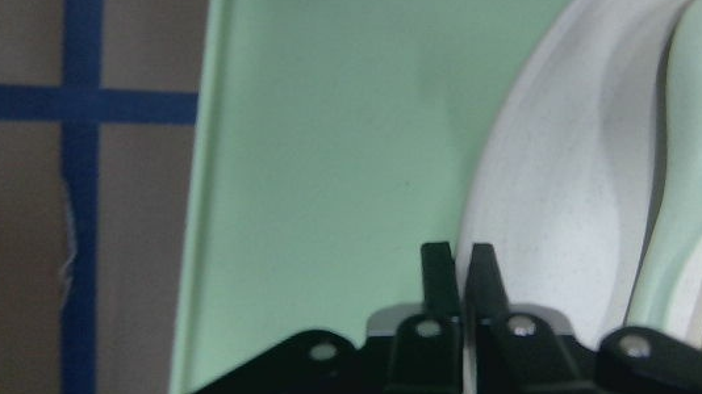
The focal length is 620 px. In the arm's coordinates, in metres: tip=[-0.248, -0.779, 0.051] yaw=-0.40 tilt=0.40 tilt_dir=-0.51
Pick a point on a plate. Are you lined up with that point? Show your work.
Plate: pixel (565, 184)
Where the gripper would land: (374, 199)
Error right in the picture ≈ 0.040 m
Error up in the picture ≈ 0.019 m
Picture right, in the arm's axes = (cos(yaw), sin(yaw)) = (cos(-0.40), sin(-0.40)) = (0.921, -0.389)
Picture up, in the arm's axes = (-sin(yaw), cos(yaw)) = (0.389, 0.921)
Move = error right × picture right + error up × picture up = 0.040 × (0.921, -0.389) + 0.019 × (0.389, 0.921) = (0.044, 0.002) m
New position = tip + move = (-0.248, -0.779) + (0.044, 0.002) = (-0.204, -0.777) m
Distance to move = √(0.044² + 0.002²) = 0.044 m
Lined up (within 0.02 m)? 0.044 ≥ 0.02, so no
